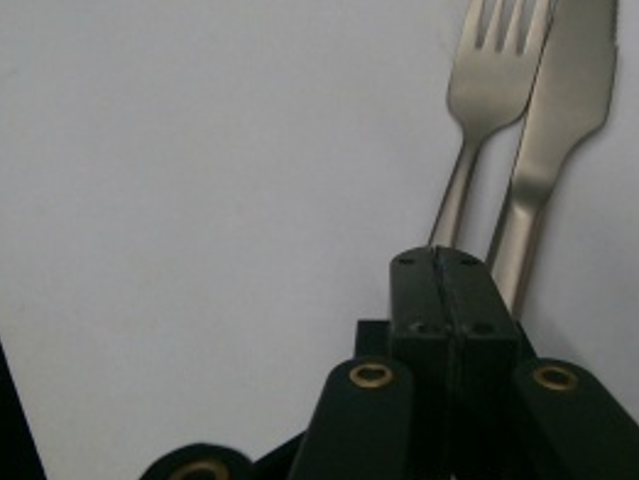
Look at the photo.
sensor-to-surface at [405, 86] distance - 15.3 centimetres
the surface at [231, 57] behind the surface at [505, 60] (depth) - 2.6 centimetres
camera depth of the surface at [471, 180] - 13.7 centimetres
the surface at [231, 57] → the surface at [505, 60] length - 8.5 centimetres
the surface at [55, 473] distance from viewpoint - 13.5 centimetres
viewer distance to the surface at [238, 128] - 16.2 centimetres
